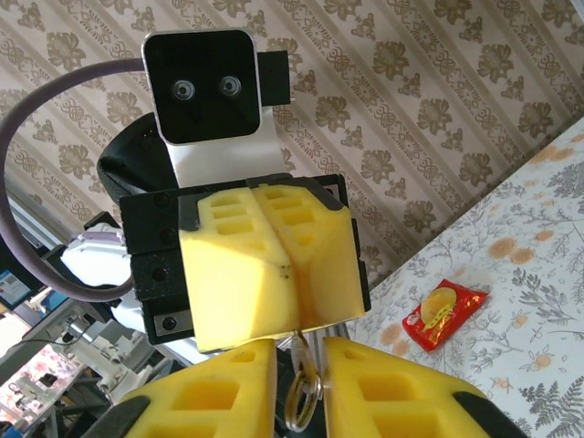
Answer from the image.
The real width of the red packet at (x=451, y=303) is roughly 6.0 cm.
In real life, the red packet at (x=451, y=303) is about 9.7 cm long.
